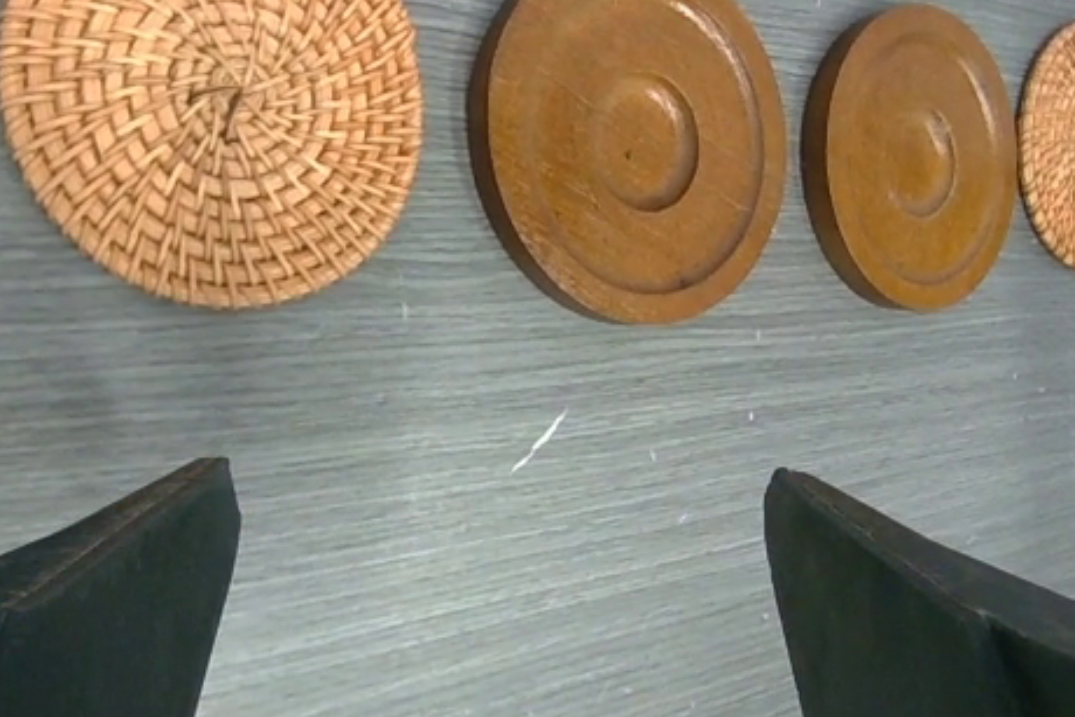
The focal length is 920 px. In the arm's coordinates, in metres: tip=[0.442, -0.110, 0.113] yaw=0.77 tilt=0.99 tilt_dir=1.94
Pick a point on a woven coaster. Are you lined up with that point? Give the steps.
Woven coaster: at (213, 99)
Going straight down, the gripper lands at: (312, 443)
Offset right in the picture: about -0.027 m
Offset up in the picture: about 0.079 m
Picture right, in the arm's axes = (cos(yaw), sin(yaw)) = (cos(0.77), sin(0.77)) = (0.718, 0.696)
Picture up, in the arm's axes = (-sin(yaw), cos(yaw)) = (-0.696, 0.718)
Move = offset right * picture right + offset up * picture up = -0.027 * (0.718, 0.696) + 0.079 * (-0.696, 0.718) = (-0.074, 0.038) m
Target = tip + move = (0.442, -0.110) + (-0.074, 0.038) = (0.368, -0.072) m
Distance to move = sqrt((-0.074)^2 + 0.038^2) = 0.083 m
Lined up (within 0.02 m)? 0.083 >= 0.02, so no
